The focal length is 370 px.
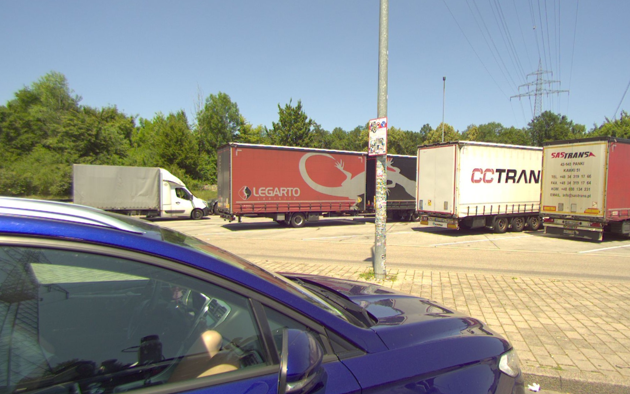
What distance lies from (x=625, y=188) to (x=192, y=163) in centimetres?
3506

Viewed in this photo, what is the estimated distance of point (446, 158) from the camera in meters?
15.9

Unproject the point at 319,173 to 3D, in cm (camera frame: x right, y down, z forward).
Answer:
(27, -121, 1974)

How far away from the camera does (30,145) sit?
1645 inches

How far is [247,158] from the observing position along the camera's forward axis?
1781cm

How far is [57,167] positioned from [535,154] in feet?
128

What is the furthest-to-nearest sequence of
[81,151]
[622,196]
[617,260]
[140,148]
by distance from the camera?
[140,148], [81,151], [622,196], [617,260]

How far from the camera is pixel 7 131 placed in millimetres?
39838

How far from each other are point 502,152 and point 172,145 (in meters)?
30.9

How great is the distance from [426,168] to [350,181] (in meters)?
4.86

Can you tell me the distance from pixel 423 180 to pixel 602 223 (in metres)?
8.35

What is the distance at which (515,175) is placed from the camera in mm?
17440

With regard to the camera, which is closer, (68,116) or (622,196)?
(622,196)

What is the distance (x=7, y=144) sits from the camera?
39.8 m

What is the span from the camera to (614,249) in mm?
11822

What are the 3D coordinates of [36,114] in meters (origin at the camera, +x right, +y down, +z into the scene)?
(-29.27, -8.35, 40.49)

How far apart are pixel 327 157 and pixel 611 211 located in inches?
503

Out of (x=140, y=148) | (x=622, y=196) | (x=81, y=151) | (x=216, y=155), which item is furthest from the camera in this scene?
(x=140, y=148)

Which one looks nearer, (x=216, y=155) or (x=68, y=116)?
(x=216, y=155)

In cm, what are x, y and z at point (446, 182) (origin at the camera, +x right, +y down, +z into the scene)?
(577, -59, 1595)

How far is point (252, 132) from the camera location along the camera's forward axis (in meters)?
44.1

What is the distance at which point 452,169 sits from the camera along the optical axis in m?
15.3

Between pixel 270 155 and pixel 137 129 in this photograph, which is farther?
pixel 137 129
